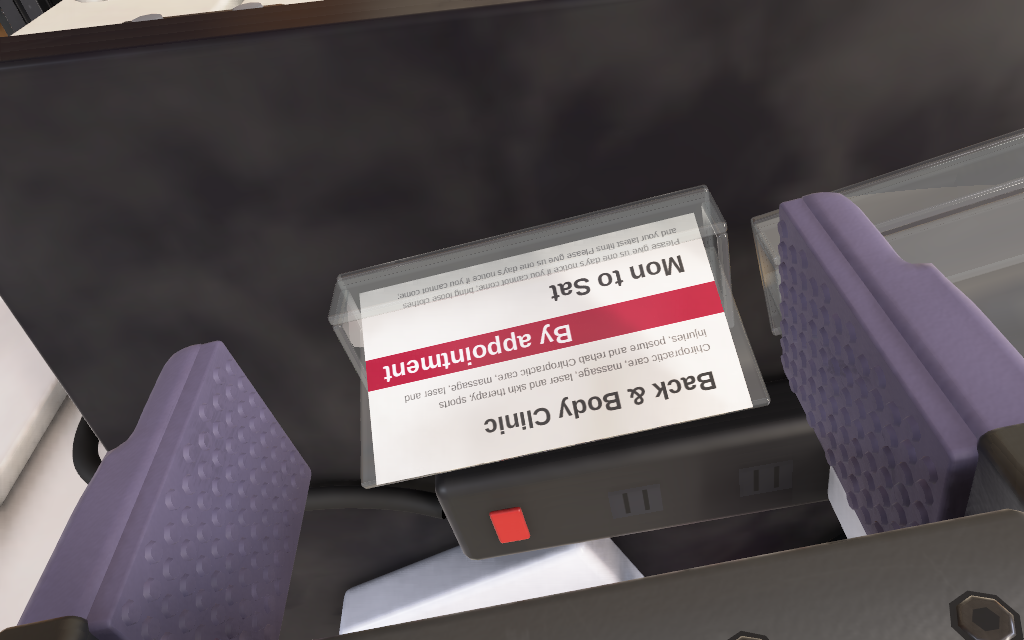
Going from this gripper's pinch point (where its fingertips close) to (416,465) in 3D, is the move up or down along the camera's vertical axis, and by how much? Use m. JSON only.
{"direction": "down", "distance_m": 0.029}

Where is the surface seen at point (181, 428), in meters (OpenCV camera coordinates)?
(-0.050, 0.016, 0.109)

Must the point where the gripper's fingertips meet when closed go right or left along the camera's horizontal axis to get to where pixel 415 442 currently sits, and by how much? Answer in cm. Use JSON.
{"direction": "left", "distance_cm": 2.4}

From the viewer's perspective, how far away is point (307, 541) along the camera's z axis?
0.874 ft

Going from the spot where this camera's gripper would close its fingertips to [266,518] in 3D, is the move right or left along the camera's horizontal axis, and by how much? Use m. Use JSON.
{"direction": "left", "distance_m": 0.043}

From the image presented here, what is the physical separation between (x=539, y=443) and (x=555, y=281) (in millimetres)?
41

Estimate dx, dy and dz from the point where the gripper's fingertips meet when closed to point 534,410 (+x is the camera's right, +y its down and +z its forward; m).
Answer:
(0.005, 0.015, 0.040)

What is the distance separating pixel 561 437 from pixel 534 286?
0.039 metres

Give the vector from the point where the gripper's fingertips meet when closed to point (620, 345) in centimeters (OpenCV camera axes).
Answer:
(2.5, 0.0, 4.2)

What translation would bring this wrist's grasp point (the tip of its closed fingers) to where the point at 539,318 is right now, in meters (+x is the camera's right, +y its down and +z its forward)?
(0.006, -0.006, 0.048)

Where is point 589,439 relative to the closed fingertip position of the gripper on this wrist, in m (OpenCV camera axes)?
(0.017, 0.021, 0.035)

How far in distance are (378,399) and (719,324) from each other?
3.34 inches

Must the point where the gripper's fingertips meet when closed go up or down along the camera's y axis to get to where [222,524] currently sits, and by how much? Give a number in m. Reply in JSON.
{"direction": "down", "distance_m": 0.025}

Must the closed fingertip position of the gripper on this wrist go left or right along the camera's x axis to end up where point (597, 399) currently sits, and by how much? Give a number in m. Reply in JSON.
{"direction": "right", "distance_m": 0.020}

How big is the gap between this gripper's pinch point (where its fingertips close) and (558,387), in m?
0.043

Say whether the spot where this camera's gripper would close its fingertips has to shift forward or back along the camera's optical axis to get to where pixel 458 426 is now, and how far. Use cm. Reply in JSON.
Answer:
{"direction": "forward", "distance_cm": 4.2}

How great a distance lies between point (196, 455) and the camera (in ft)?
0.357

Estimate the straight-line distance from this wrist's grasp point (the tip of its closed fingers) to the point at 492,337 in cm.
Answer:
4.9

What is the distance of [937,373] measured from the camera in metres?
0.081

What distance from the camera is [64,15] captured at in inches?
8.27
